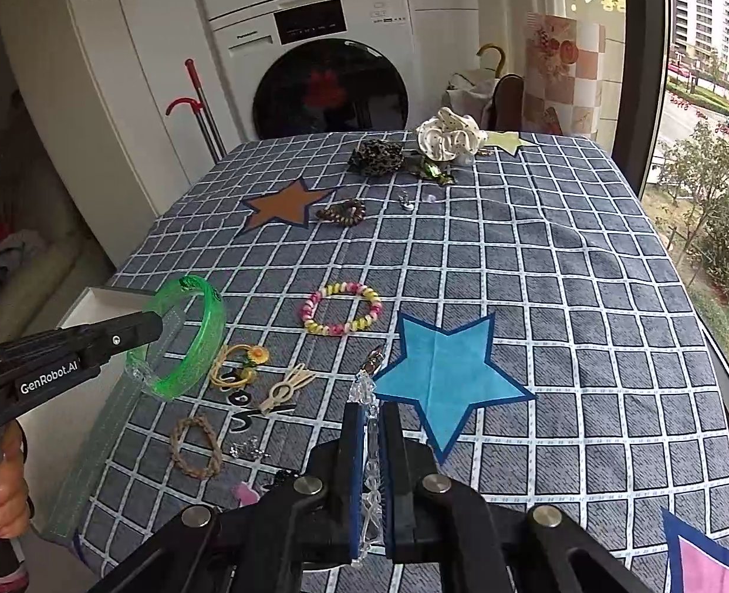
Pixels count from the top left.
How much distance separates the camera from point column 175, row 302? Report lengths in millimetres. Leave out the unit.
218
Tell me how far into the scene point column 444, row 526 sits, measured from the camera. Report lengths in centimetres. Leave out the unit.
6.2
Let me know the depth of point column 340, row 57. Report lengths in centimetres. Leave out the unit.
92.0
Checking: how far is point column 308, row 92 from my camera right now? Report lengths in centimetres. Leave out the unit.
98.5
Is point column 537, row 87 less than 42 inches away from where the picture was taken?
Yes.
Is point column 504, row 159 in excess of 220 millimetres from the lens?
Yes.
